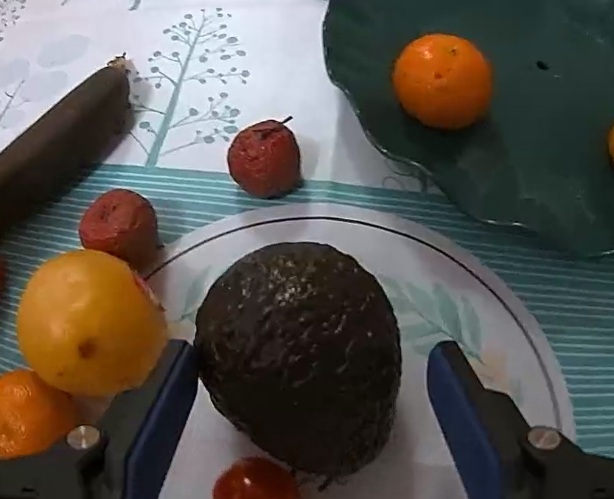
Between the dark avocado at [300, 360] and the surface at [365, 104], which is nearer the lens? the dark avocado at [300, 360]
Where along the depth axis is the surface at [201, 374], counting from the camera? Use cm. approx. 12.2 cm
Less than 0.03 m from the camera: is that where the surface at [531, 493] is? no
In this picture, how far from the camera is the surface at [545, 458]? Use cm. approx. 6.9 cm
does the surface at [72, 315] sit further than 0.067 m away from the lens yes
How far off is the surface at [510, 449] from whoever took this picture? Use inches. approx. 2.9 in
